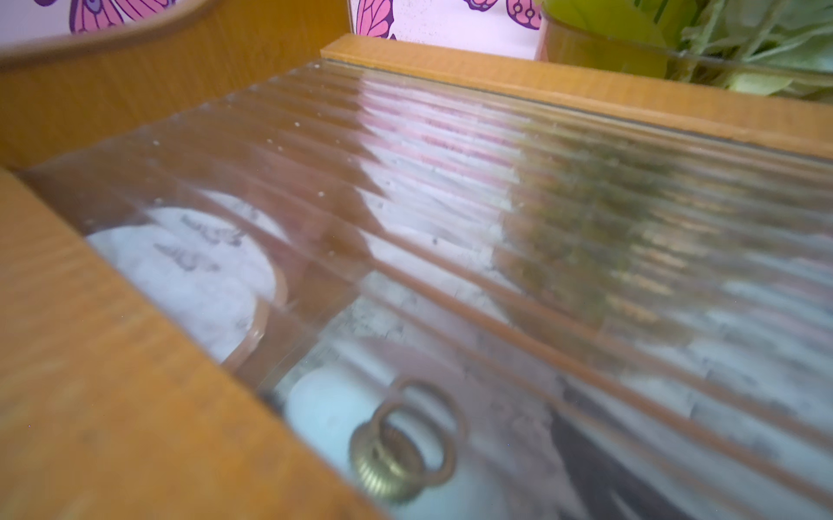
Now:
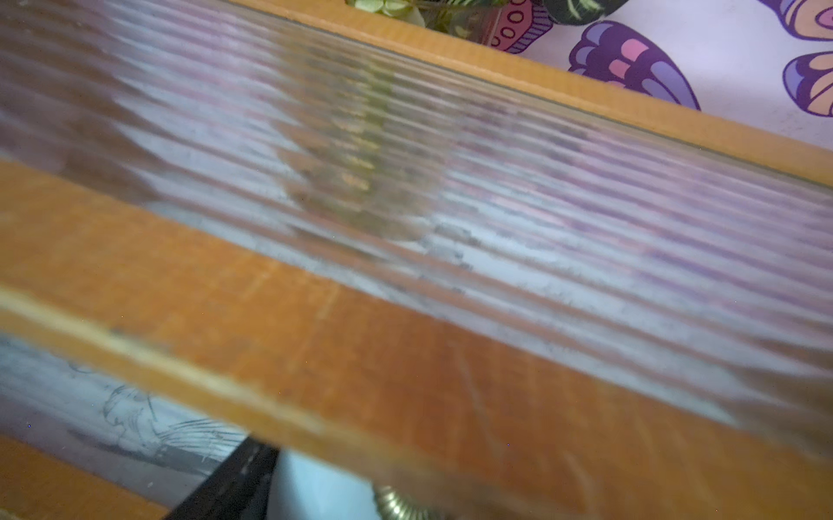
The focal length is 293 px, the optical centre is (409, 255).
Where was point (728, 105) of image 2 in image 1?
out of view
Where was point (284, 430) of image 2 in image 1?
moved
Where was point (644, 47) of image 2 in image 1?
out of view
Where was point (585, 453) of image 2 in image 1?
moved
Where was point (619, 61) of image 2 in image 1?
out of view
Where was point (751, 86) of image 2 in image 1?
out of view
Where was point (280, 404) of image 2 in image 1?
moved
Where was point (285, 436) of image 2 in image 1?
moved
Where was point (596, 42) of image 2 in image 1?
out of view
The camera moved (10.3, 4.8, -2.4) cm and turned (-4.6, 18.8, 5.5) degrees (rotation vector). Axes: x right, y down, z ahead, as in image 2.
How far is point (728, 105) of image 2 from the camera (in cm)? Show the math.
Same point in image 1: out of view, so can't triangulate
Depth ≈ 27.6 cm
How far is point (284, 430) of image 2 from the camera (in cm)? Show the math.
Same point in image 1: it moved, so can't triangulate
Depth ≈ 3.4 cm
